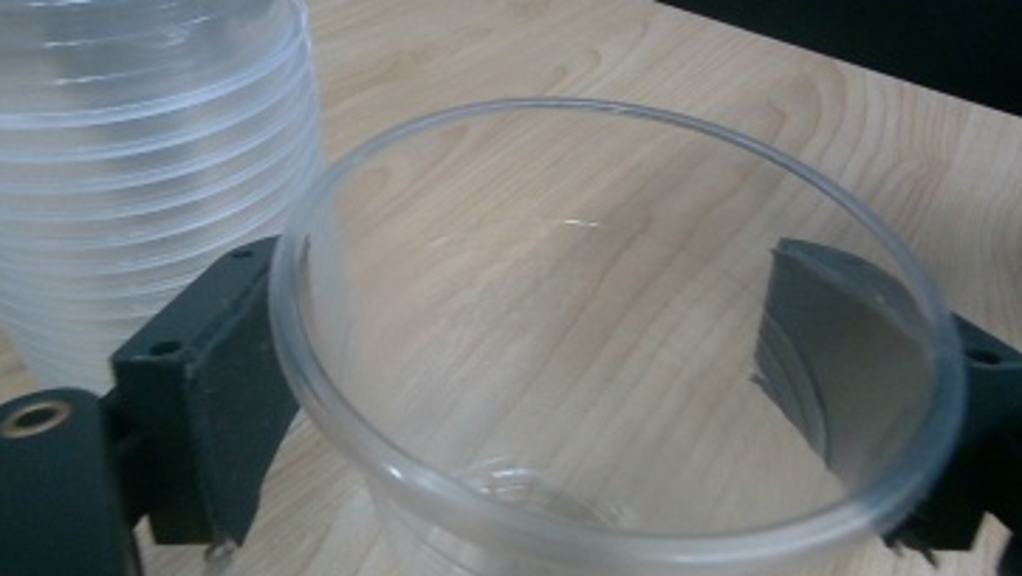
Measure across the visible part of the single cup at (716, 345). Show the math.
Actual size ≈ 8.2 cm
Opposite edges: (278, 345), (961, 345)
Size in the image = 961 − 278 = 683 px
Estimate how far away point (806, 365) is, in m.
0.094
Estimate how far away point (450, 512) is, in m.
0.062
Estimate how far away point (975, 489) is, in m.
0.070
